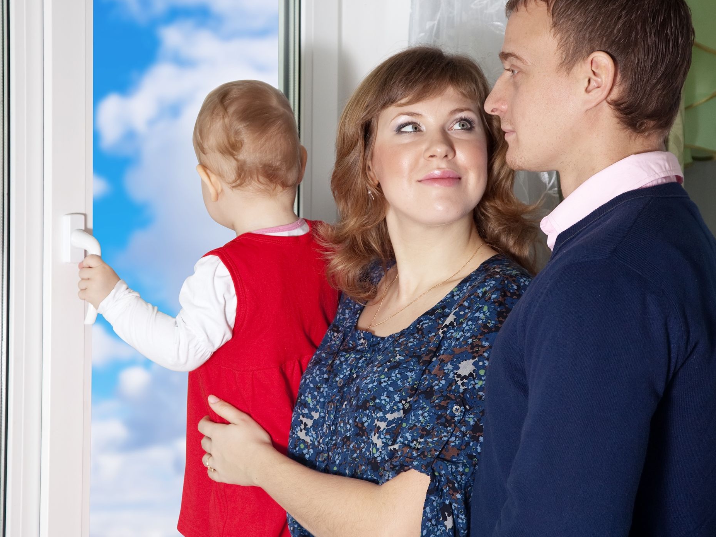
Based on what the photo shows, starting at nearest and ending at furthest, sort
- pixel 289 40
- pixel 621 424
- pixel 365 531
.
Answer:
pixel 621 424, pixel 365 531, pixel 289 40

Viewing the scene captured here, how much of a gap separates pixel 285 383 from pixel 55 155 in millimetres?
587

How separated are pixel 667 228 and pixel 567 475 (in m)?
0.28

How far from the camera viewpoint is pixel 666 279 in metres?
0.74

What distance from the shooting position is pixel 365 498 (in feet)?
3.52

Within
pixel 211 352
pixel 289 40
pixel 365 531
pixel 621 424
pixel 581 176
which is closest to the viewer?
pixel 621 424

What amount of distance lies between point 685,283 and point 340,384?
651 mm

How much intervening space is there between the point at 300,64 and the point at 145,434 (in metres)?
0.99

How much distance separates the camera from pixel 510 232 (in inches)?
55.5

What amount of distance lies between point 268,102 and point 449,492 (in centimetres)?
77

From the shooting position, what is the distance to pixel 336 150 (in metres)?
1.54

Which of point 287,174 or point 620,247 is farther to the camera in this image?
point 287,174

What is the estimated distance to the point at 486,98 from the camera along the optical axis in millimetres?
1195

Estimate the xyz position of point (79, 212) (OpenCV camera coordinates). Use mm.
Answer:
(-519, -105, 1407)

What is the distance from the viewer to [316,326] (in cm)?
148

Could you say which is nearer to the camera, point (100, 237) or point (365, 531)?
point (365, 531)

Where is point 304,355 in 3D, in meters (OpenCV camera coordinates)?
(-0.10, 0.16, 1.44)

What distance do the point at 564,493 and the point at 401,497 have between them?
1.15 ft

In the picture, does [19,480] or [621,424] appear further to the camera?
[19,480]

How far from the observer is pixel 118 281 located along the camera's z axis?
53.1 inches

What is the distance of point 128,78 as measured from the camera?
152 cm

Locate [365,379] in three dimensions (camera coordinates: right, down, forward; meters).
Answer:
(0.01, 0.17, 1.19)

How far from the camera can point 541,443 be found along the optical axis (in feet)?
2.41
